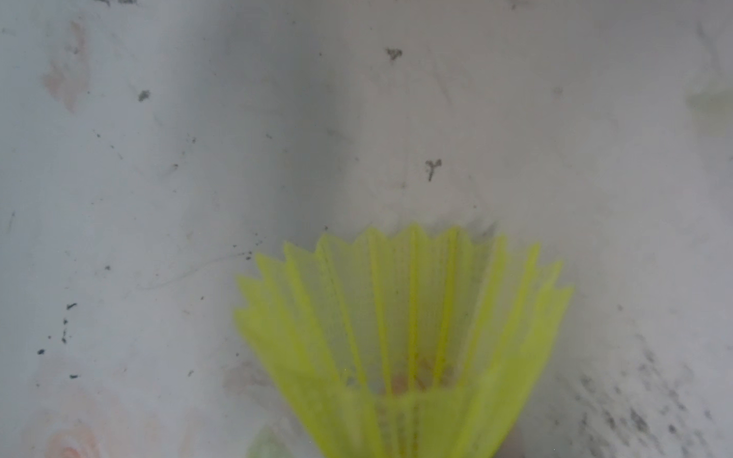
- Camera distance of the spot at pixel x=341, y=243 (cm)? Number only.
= 10.3
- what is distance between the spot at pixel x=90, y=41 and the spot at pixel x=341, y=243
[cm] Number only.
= 12.4
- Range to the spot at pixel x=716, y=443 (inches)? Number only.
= 2.7
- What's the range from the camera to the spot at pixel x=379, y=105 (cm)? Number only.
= 10.2
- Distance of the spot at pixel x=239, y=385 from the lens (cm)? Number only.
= 11.6
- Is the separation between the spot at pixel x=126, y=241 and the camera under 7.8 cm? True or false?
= False
